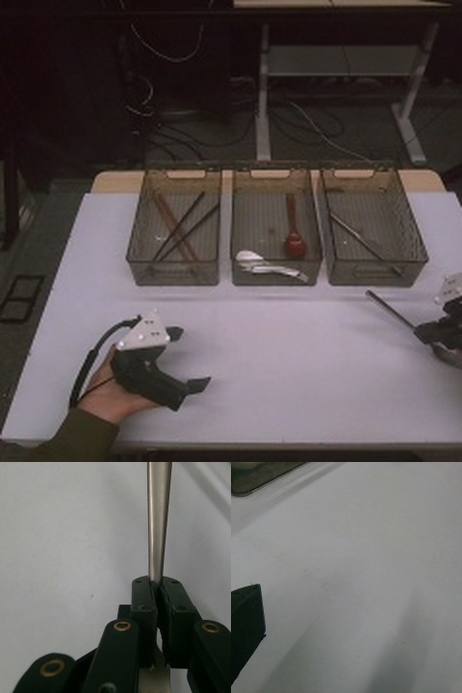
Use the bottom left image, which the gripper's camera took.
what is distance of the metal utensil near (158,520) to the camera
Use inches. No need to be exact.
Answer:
3 inches.
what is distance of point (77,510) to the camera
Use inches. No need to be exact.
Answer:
6 inches.
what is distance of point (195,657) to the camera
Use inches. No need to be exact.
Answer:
3 inches.
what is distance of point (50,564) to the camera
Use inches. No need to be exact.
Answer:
6 inches.
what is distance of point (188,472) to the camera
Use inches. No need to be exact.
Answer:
6 inches.
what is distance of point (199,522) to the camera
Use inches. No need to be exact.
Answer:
5 inches.
